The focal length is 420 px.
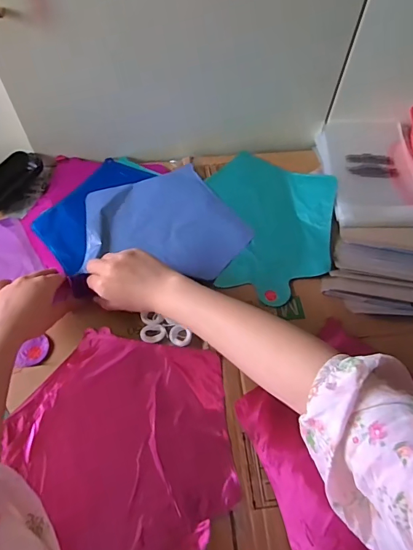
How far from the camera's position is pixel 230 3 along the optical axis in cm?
59.0

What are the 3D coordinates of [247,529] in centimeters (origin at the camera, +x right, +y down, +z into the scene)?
(4.2, 25.9, 42.6)

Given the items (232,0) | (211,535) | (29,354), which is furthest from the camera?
(232,0)

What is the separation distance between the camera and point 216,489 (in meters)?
0.44

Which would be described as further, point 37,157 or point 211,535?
point 37,157

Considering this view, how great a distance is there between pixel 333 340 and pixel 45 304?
35.2 centimetres

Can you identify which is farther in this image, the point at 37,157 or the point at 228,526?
the point at 37,157

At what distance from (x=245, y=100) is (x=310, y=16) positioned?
0.488 feet

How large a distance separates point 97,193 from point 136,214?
2.82 inches

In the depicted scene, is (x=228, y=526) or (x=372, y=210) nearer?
(x=228, y=526)

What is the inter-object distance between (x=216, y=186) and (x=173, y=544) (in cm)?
46.6

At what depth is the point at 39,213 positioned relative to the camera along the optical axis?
0.61 meters

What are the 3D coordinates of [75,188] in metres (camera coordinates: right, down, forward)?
(-0.200, -0.132, 0.642)

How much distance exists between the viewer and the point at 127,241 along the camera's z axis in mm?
581

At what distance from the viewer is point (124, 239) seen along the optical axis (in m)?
0.58

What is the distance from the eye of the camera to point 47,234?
0.58 metres

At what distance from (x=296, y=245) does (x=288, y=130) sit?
0.746 feet

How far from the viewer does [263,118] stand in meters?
0.69

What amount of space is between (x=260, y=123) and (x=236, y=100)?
5.5 cm

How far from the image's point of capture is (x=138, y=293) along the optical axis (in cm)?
46.3

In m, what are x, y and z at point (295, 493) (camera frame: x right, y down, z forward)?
(0.095, 0.231, 0.443)

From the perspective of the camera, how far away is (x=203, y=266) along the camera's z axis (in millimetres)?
562

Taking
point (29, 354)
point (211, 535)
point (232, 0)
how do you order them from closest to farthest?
point (211, 535), point (29, 354), point (232, 0)
